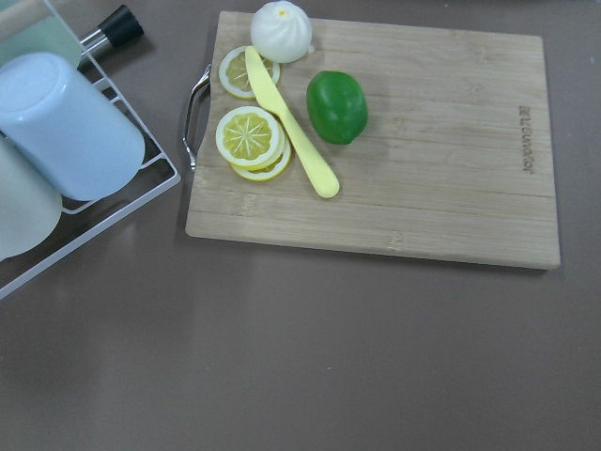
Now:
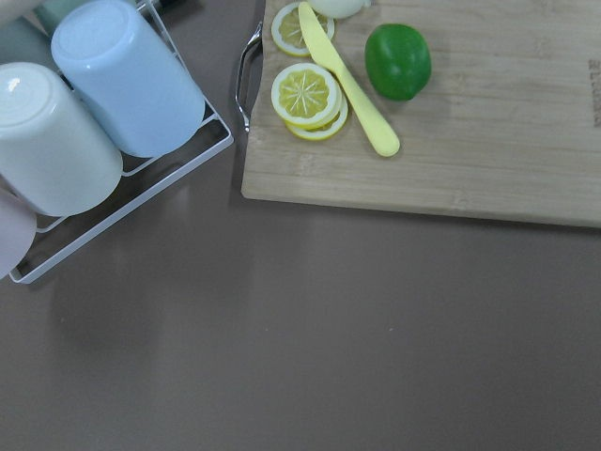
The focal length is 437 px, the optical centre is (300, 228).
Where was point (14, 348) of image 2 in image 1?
out of view
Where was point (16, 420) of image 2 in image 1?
out of view
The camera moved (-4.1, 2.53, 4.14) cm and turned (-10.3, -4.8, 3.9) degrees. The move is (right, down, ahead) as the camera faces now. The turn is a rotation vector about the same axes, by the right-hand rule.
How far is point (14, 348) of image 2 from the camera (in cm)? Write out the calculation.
Match in image 1: out of view, so can't triangulate
Depth ≈ 36.7 cm
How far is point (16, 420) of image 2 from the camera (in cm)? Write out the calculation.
Match in image 1: out of view, so can't triangulate
Depth ≈ 36.2 cm
